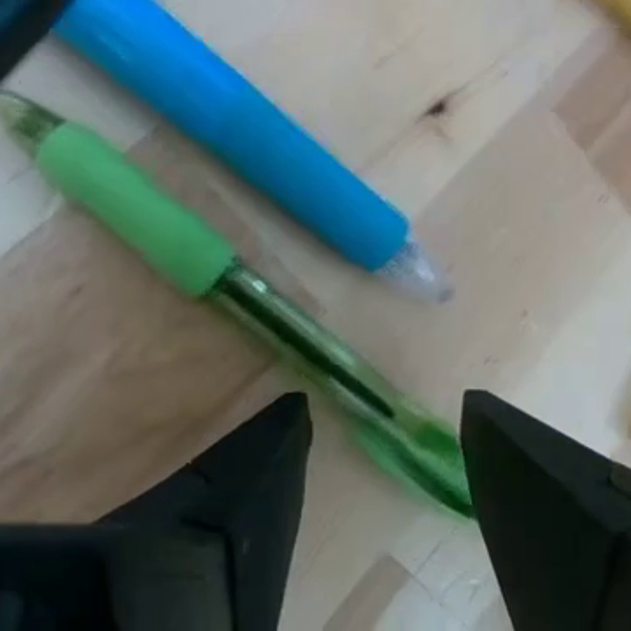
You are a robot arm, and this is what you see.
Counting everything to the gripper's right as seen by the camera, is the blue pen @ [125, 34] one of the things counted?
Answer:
No.
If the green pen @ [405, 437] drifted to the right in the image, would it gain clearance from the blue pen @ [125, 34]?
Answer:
Yes.
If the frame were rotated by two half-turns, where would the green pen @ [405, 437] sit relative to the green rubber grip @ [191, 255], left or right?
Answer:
Right.
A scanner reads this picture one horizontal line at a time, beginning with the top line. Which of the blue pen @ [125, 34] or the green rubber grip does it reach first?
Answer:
The blue pen.
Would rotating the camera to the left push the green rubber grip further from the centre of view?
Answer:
No.
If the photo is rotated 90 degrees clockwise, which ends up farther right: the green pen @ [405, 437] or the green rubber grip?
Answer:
The green rubber grip.
